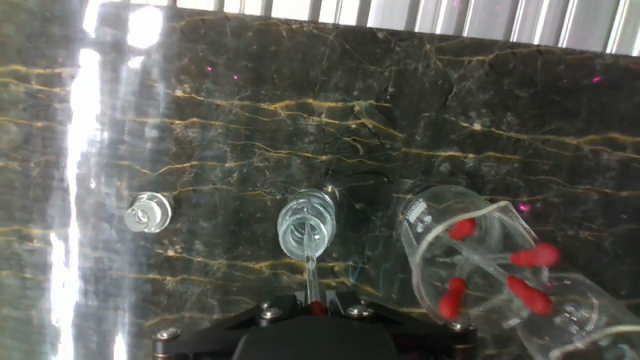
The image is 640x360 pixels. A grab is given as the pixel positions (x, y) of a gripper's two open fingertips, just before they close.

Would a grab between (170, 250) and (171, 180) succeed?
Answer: No

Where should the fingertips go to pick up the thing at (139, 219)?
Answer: [[140, 247], [142, 177]]

